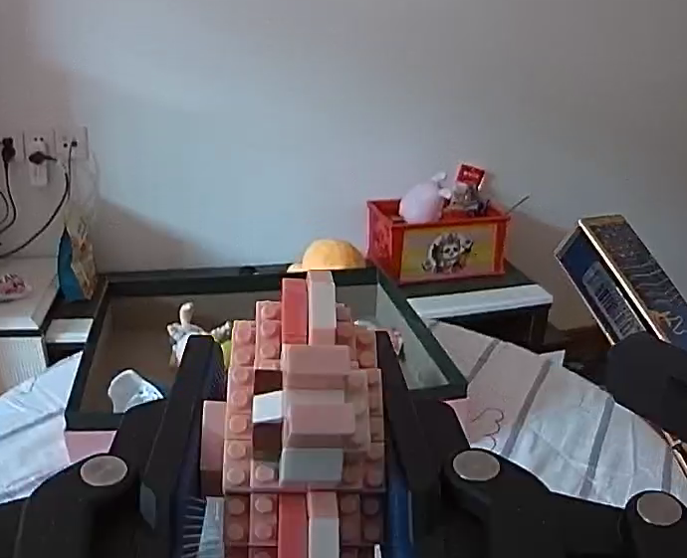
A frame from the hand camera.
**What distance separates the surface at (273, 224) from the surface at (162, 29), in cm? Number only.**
58.2

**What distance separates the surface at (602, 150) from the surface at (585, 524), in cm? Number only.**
192.6

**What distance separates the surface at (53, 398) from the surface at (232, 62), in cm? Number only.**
116.0

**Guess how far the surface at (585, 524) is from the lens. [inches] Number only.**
3.0

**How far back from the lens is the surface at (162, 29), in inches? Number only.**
53.8

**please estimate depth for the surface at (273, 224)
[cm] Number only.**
161.1

